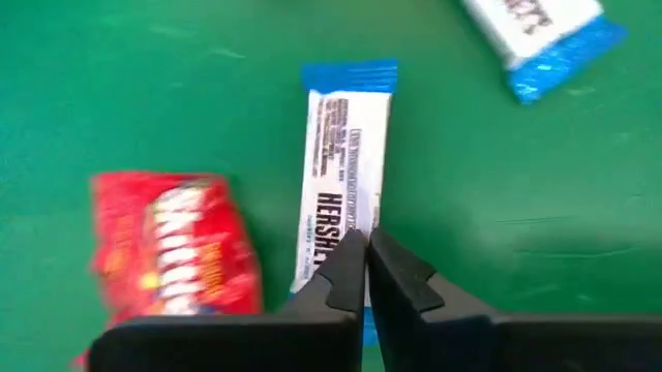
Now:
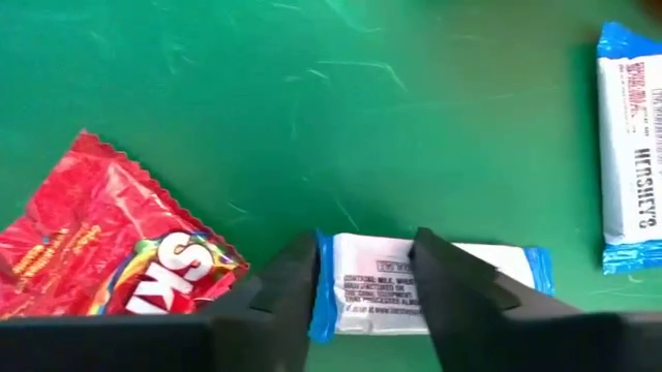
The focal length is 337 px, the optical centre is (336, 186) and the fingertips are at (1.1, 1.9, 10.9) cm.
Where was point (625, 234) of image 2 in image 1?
[515, 50]
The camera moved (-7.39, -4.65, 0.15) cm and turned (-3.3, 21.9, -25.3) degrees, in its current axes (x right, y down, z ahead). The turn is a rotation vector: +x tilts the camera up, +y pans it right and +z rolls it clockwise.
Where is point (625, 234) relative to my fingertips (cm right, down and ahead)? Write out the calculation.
Match in image 1: (515, 50)
Lens distortion: small
With the camera's turn undone = (515, 50) rotated by (3.3, -21.9, 25.3) degrees = (415, 101)
Parallax in x = 415 − 625 = -210 px
Pixels from centre = 415 − 336 = 79 px
Depth = (focal length × move right − pixels from centre × move ahead) ÷ parallax = (337 × (-7.39) − 79 × 0.15) ÷ (-210) = (-2490.43 − 11.85) ÷ (-210) = -2502.28 ÷ (-210) = 11.9 cm
Right of the camera = (x − centre x) × depth ÷ focal length = (625 − 336) × 11.9 ÷ 337 = 10.2 cm
Down from the camera = (y − centre y) × depth ÷ focal length = (234 − 186) × 11.9 ÷ 337 = 1.7 cm
From the fingertips = (right, down, depth) − fingertips = (10.2, 1.7, 11.9) − (1.1, 1.9, 10.9) = (9.1, -0.2, 1.0) cm
If I closed now, would that point be between the fingertips? no
